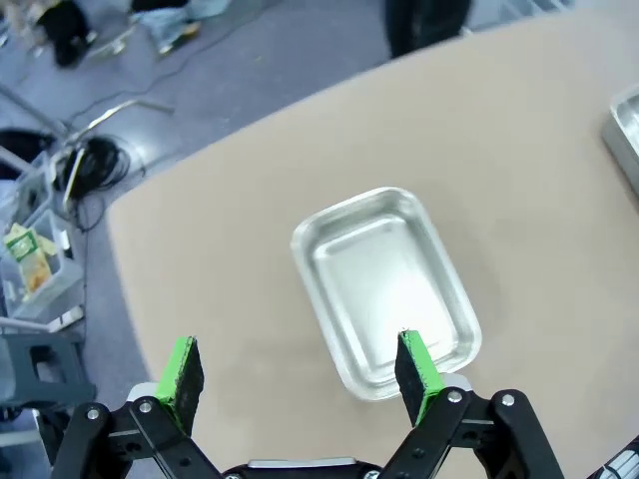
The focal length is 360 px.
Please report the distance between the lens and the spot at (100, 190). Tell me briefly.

1.54 m or so.

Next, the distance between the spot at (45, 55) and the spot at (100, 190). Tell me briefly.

Best guess: 1.74 m.

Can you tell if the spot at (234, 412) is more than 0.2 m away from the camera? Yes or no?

yes

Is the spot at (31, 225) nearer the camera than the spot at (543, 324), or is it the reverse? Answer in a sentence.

The spot at (543, 324) is the nearer one.

